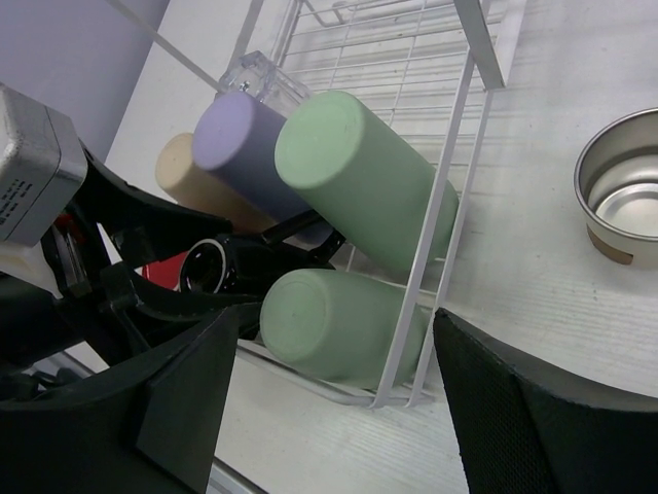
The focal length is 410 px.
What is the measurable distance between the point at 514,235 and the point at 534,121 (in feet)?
0.329

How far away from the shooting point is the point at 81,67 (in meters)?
0.722

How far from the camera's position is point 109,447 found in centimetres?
6.4

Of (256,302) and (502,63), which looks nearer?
(256,302)

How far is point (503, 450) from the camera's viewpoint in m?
0.083

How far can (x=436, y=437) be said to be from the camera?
30.9 centimetres

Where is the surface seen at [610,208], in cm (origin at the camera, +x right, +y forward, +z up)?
(19.3, 28.3, 3.2)

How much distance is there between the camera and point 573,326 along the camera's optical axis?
0.280 metres

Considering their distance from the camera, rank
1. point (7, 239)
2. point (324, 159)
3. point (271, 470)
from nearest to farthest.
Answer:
1. point (7, 239)
2. point (324, 159)
3. point (271, 470)

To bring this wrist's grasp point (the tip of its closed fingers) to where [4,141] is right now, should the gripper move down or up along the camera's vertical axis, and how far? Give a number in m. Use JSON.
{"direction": "up", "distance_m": 0.054}

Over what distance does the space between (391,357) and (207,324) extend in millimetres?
139

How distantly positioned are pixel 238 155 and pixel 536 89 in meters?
0.261

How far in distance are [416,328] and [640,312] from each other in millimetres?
146

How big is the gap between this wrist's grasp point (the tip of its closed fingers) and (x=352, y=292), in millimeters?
75

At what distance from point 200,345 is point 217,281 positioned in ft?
0.510

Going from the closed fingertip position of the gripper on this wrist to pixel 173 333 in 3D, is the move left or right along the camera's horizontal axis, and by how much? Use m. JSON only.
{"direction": "left", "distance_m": 0.077}

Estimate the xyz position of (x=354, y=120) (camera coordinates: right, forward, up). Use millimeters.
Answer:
(9, 204, 67)

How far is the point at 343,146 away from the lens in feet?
0.669

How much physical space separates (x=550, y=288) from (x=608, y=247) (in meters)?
0.048

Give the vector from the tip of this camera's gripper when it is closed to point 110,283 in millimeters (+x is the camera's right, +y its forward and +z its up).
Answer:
(-89, 11, 6)

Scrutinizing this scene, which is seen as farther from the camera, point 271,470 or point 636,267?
point 271,470

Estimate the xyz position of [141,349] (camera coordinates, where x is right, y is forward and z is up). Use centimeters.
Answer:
(-9.0, 18.5, -4.4)

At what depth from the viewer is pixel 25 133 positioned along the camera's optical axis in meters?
0.135

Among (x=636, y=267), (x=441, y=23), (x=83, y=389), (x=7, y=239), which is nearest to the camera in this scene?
(x=83, y=389)

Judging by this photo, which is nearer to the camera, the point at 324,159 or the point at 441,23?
the point at 324,159

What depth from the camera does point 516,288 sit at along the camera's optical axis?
1.009 ft

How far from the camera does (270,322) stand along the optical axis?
22.5cm
